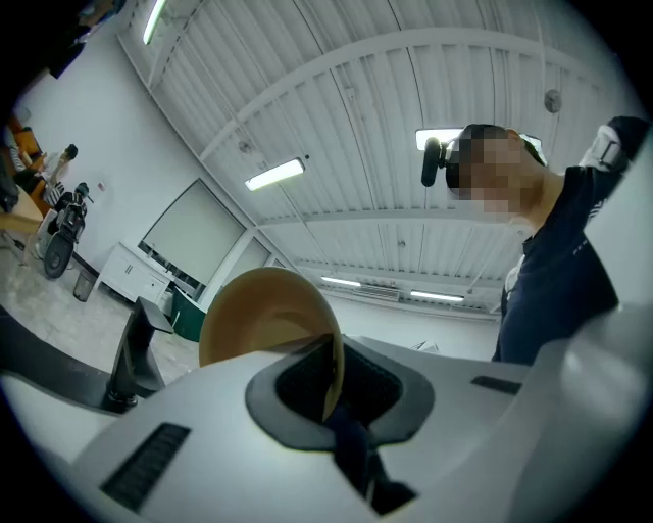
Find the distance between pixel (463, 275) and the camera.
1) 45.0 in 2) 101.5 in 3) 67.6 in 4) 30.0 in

2)

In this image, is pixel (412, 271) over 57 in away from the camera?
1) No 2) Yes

2)

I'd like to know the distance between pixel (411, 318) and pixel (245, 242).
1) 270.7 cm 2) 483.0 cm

2)

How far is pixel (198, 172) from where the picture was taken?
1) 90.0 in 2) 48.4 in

1)

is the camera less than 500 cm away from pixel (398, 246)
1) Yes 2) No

1)

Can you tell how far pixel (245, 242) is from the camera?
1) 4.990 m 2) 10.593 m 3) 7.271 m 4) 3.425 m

4)

